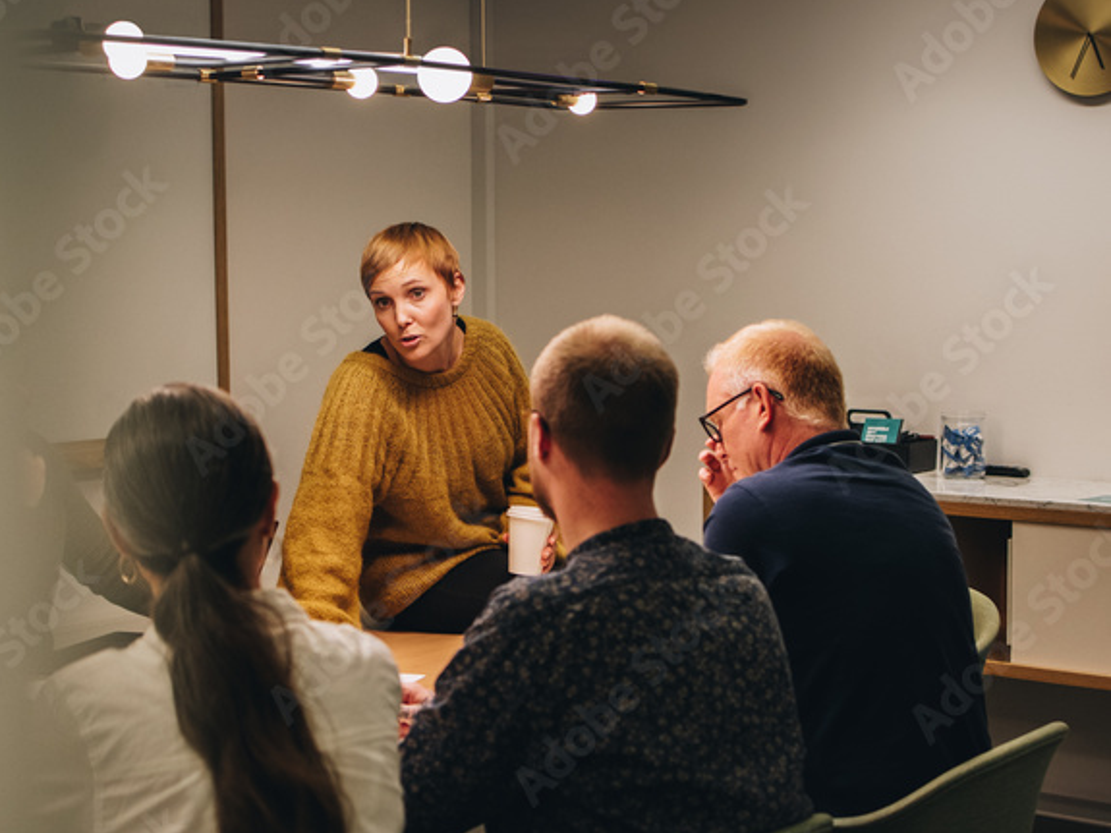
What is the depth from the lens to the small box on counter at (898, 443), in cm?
468.4
